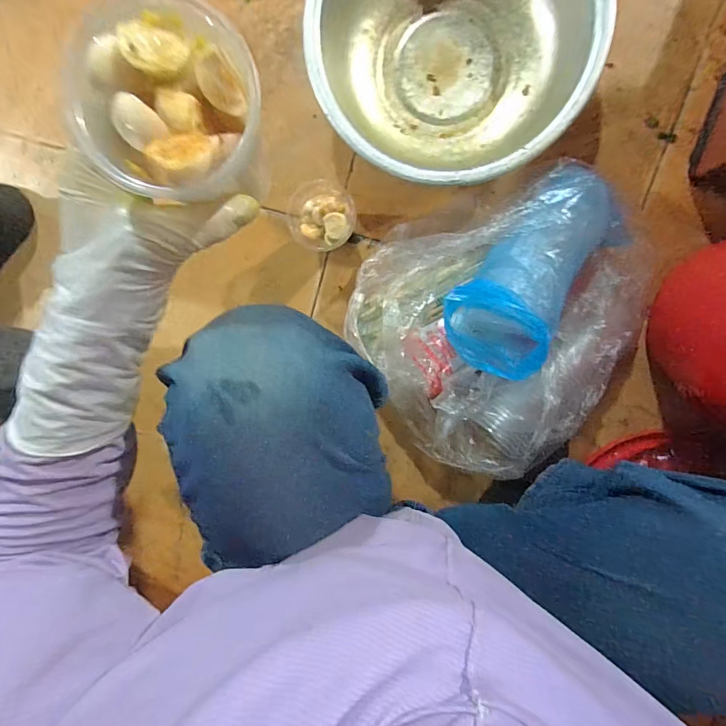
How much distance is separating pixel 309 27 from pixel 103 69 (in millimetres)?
411

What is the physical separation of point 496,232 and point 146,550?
2.556ft

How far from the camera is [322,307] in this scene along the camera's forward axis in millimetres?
640

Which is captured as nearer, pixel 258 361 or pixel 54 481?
pixel 258 361

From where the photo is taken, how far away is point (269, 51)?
58.9cm

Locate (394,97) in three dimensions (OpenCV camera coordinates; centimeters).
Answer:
(4.3, -36.7, 58.5)

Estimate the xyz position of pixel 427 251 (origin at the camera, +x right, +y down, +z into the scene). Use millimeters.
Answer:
(82, -142, 539)

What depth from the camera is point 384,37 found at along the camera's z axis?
56.7cm

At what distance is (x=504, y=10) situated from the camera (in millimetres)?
557

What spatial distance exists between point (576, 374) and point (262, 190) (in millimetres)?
492

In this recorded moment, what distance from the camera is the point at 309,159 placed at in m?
0.60

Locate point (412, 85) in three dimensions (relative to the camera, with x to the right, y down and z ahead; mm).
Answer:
(68, -379, 579)

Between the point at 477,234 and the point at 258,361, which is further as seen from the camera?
the point at 477,234

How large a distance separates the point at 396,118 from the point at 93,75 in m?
0.48

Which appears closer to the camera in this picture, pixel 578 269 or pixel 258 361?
pixel 258 361

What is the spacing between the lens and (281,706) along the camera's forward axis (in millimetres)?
170

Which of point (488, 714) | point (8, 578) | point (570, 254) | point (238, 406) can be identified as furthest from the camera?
point (570, 254)

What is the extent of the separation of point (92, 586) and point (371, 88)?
617 mm

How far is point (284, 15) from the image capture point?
581 millimetres

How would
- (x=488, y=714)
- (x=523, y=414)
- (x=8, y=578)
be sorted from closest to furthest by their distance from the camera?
(x=488, y=714) → (x=8, y=578) → (x=523, y=414)

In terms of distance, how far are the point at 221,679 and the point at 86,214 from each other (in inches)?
8.87

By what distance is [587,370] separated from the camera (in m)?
0.53

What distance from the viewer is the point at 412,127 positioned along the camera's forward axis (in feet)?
1.92
